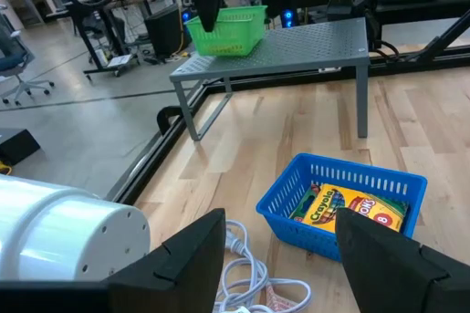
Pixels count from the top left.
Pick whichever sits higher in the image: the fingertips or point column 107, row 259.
The fingertips are higher in the image.

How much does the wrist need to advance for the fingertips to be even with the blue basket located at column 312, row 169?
Roughly 26.3 centimeters ahead of the tips.

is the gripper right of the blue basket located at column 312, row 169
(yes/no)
No

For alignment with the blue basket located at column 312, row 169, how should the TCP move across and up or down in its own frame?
You'd move 6.3 centimeters to the right and 7.8 centimeters down.

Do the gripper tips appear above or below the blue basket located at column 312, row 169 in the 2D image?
In the 2D image, the gripper tips are below the blue basket located at column 312, row 169.

